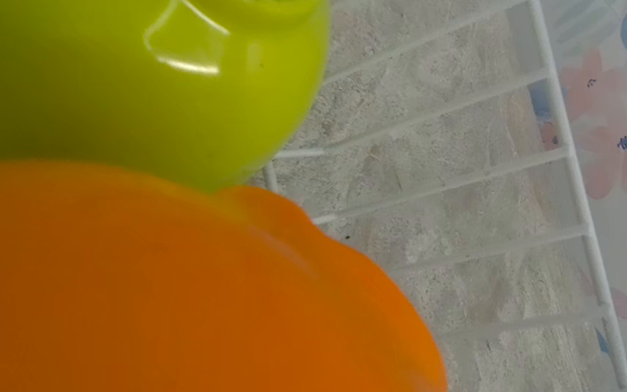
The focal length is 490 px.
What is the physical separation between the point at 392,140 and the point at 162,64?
0.181 m

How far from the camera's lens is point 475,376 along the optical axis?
0.284 m

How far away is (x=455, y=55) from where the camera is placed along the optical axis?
13.63 inches

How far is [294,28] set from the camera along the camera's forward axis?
12.6cm

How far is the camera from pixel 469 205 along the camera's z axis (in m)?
0.317

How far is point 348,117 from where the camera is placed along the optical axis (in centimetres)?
25.5

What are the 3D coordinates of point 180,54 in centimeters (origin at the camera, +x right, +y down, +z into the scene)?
(-2.6, -2.8, 11.2)

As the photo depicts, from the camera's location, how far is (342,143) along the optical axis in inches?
9.61

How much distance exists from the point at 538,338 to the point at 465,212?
11.9 cm

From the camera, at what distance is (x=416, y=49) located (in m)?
0.312

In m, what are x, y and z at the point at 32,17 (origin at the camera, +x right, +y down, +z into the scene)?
(-0.050, -0.031, 0.105)

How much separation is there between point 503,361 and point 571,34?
1.098 ft

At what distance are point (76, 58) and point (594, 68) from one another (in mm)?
488

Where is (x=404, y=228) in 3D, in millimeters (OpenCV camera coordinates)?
(52, 17, 267)

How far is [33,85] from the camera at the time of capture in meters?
0.111

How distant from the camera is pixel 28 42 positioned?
106 millimetres
